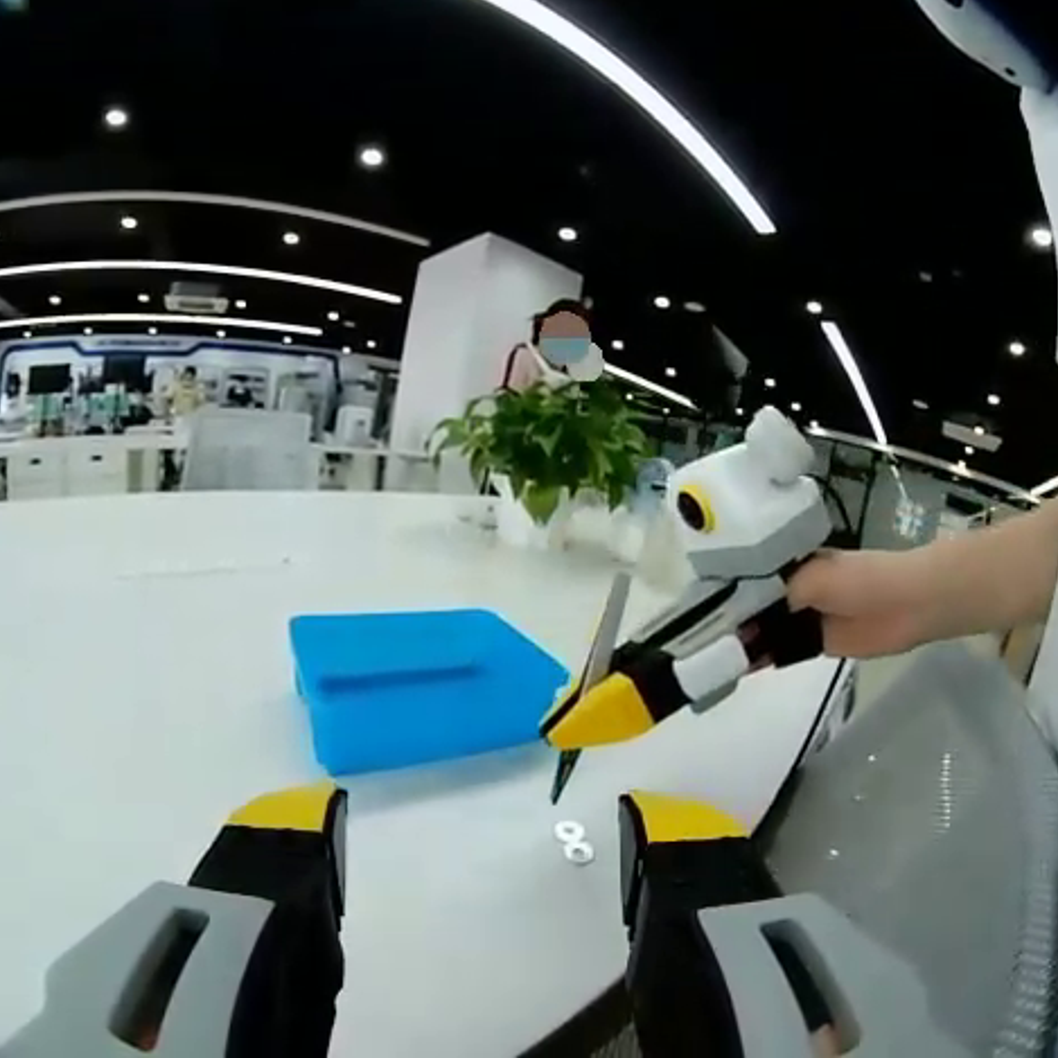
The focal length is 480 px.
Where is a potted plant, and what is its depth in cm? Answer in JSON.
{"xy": [565, 447], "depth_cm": 75.8}
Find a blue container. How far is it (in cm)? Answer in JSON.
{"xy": [465, 698], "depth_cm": 27.1}
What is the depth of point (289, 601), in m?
0.484
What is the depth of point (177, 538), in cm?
62.3
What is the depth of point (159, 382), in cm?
376.3
